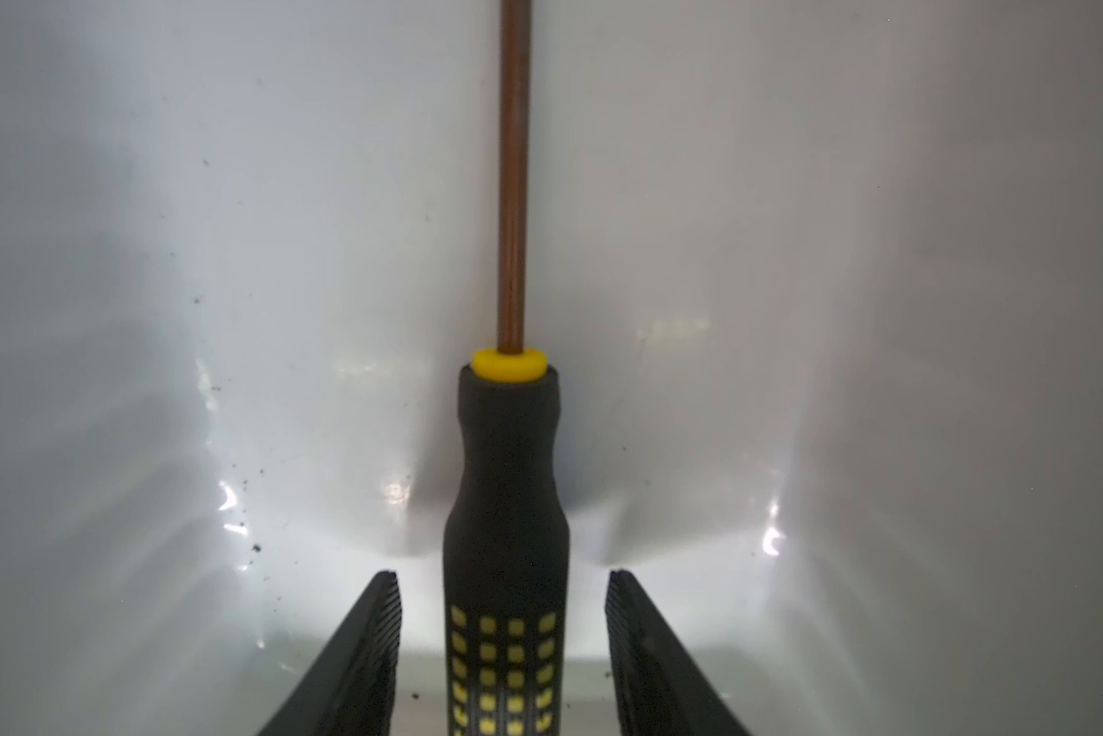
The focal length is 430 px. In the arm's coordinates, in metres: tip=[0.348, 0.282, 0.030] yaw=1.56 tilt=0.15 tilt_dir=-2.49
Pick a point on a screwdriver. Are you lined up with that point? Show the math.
Screwdriver: pixel (507, 527)
Where the gripper would land: (509, 595)
Error right in the picture: about 0.001 m
Error up in the picture: about 0.022 m
Picture right, in the arm's axes = (cos(yaw), sin(yaw)) = (cos(1.56), sin(1.56)) = (0.011, 1.000)
Picture up, in the arm's axes = (-sin(yaw), cos(yaw)) = (-1.000, 0.011)
Move = error right * picture right + error up * picture up = 0.001 * (0.011, 1.000) + 0.022 * (-1.000, 0.011) = (-0.022, 0.001) m
Goal = tip + move = (0.348, 0.282) + (-0.022, 0.001) = (0.326, 0.283) m
Length of the move = sqrt((-0.022)^2 + 0.001^2) = 0.022 m
Lined up (within 0.02 m)? 0.022 >= 0.02, so no
